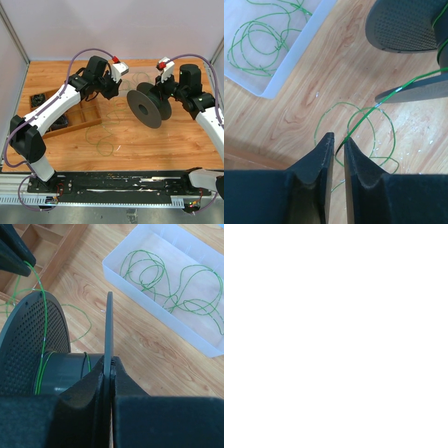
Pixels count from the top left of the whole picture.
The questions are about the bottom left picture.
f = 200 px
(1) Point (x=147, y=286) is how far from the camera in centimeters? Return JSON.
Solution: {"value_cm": 43.0}
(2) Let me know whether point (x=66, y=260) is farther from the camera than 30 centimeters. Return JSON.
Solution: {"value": true}
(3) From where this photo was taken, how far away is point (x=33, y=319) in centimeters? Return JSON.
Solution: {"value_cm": 16.0}
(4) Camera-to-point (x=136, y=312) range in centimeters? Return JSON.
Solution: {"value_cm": 42.9}
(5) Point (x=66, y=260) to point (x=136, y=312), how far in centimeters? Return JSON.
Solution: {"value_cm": 20.3}
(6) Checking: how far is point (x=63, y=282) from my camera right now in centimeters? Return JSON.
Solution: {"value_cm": 45.2}
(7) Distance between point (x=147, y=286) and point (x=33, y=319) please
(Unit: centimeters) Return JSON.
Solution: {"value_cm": 31.8}
